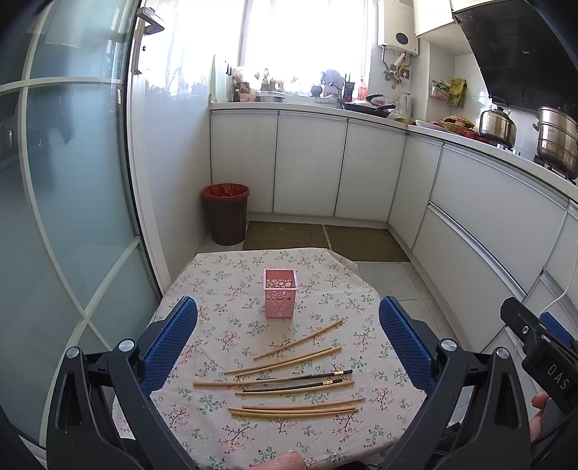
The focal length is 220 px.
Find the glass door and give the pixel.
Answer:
(72, 217)

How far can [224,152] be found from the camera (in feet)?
4.071

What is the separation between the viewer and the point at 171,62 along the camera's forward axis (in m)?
0.568

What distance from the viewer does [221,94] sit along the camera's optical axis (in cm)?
117.2

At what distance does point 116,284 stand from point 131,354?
420 millimetres

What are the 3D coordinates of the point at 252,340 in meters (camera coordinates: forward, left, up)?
(0.464, 0.084, -0.239)

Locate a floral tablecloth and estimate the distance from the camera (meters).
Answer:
(224, 286), 0.608 meters

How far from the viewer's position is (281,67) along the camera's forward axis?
58.70 inches

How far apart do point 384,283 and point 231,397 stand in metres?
0.936

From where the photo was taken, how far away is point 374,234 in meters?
1.476

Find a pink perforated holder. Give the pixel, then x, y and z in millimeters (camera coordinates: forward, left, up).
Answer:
(279, 298), at (496, 21, -144)

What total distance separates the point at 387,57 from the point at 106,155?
6.553ft

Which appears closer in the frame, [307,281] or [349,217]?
[307,281]

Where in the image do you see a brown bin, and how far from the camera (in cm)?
(226, 214), 114.3 cm

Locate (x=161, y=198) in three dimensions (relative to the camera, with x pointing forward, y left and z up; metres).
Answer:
(0.745, 0.482, 0.139)

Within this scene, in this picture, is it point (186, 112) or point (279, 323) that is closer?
point (279, 323)

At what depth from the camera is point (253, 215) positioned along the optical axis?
1.477 m

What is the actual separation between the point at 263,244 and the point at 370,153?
858 mm

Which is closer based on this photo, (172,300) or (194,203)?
(172,300)

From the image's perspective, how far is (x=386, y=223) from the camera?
1516mm

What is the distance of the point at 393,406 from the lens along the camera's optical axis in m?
0.318
